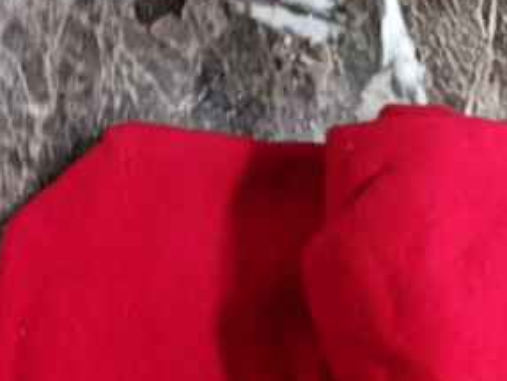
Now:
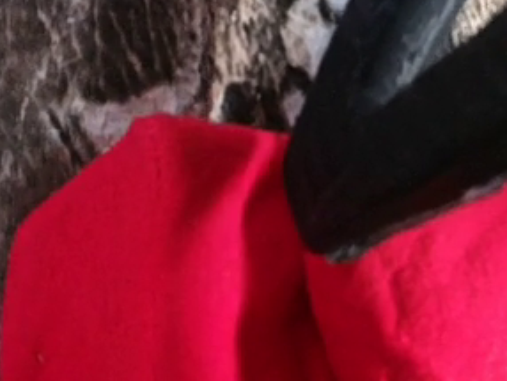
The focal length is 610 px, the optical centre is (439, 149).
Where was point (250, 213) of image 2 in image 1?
moved
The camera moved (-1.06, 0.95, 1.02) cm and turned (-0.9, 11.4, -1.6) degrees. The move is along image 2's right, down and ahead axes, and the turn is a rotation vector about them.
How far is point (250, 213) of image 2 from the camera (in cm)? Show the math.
In image 1: it moved, so can't triangulate
Depth by eye ~ 7.4 cm
